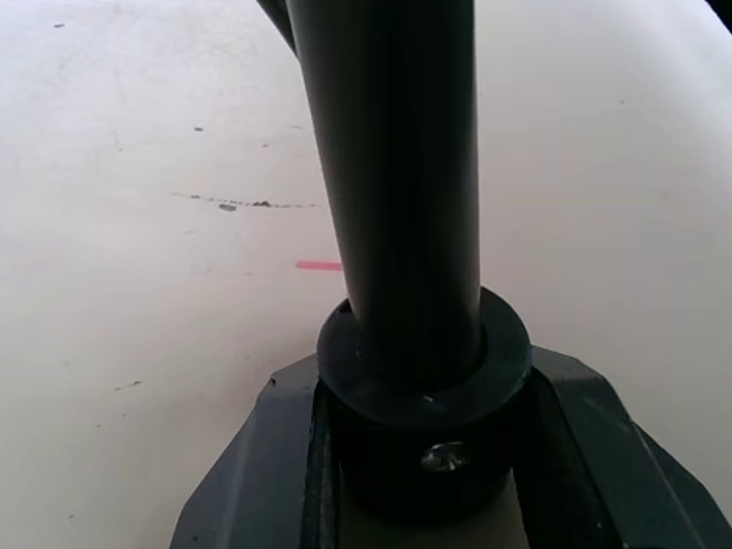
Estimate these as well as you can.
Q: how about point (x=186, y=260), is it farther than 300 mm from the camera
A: no
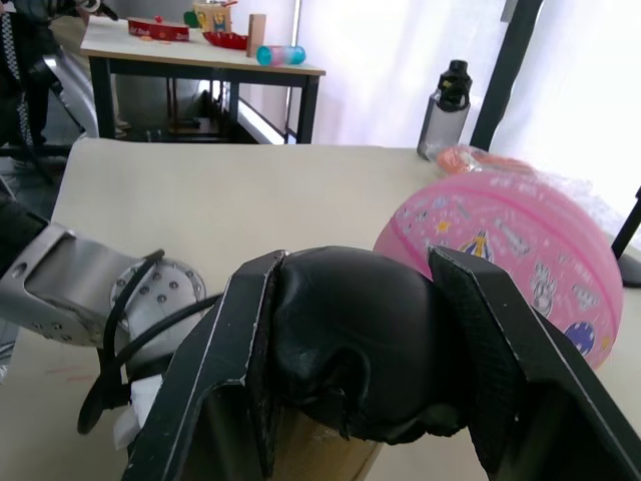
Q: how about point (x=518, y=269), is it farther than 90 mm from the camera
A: yes
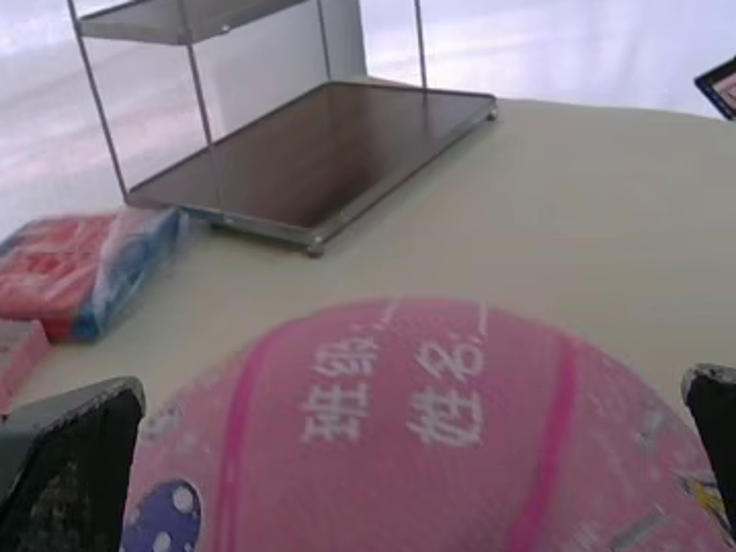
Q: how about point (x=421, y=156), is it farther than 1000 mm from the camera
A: no
